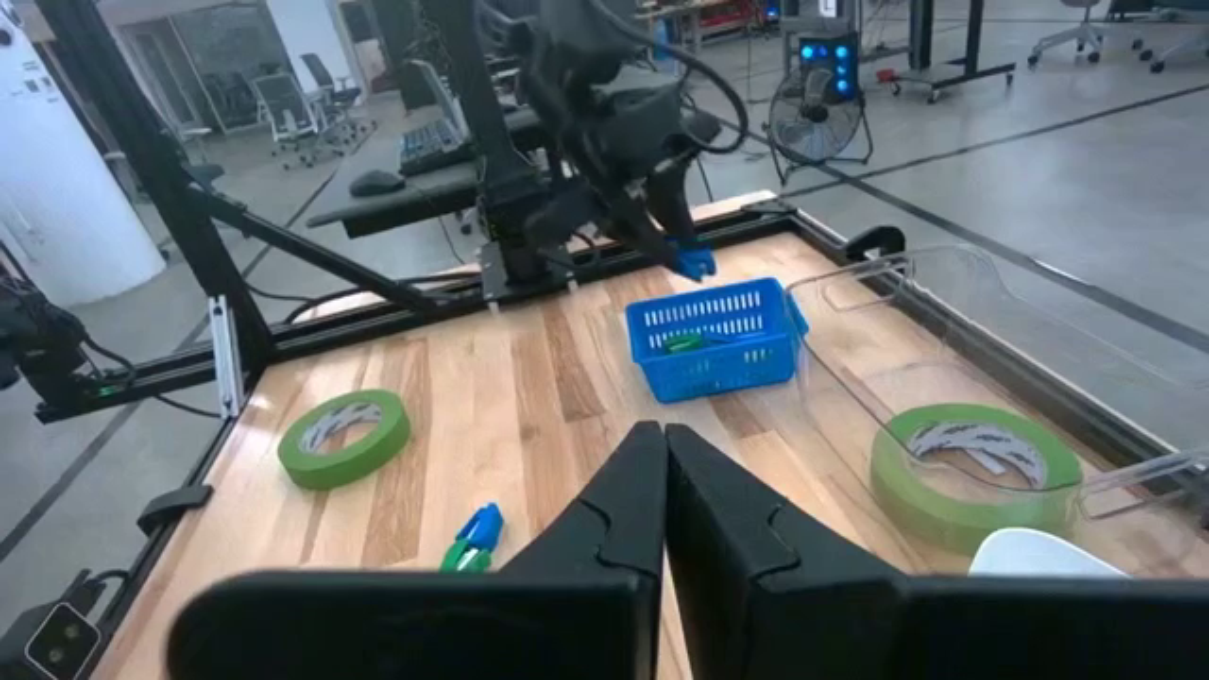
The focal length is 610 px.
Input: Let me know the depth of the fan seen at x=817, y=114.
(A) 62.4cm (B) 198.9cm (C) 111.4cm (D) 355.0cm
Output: D
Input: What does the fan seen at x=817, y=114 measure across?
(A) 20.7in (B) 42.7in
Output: A
